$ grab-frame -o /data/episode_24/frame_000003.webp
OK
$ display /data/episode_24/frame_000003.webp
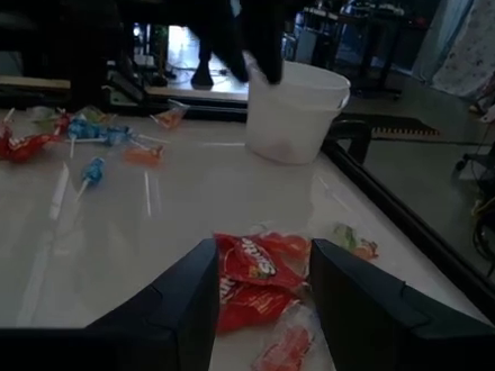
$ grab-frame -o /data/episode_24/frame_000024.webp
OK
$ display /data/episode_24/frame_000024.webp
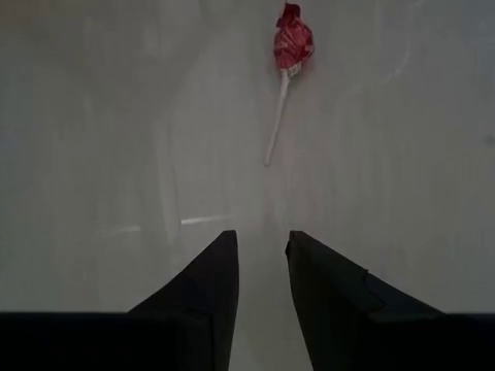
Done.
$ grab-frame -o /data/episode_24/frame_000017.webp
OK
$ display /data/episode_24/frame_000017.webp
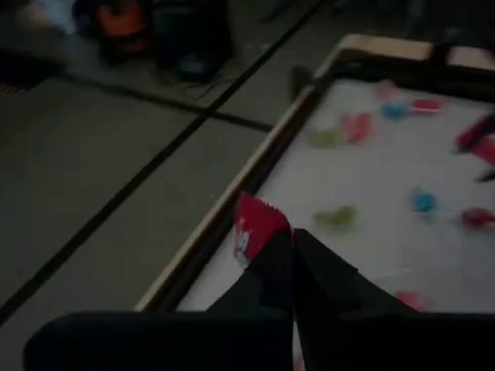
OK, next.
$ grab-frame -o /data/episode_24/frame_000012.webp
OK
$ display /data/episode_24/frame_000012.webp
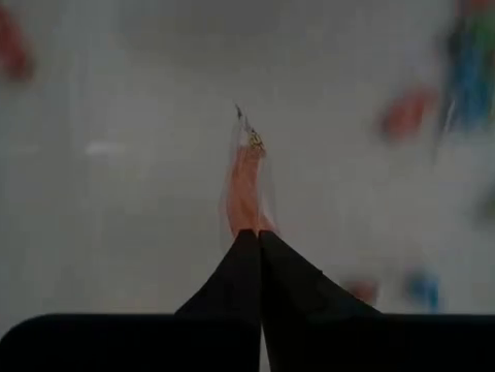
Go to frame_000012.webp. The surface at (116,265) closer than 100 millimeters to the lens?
No.
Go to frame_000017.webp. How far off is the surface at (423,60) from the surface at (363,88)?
123 millimeters.
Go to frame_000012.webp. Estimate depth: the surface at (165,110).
228 millimeters.
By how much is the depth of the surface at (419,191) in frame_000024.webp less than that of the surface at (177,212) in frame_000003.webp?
209 millimeters.
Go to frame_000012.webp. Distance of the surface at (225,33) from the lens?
239 millimeters.
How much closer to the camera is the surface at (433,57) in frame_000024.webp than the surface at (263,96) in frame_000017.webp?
1890 millimeters.
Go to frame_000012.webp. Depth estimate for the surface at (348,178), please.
260 millimeters.
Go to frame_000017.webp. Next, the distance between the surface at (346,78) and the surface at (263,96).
1525 millimeters.
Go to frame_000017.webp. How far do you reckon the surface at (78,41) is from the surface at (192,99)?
1567 millimeters.
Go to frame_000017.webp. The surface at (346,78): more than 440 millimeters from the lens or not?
Yes.
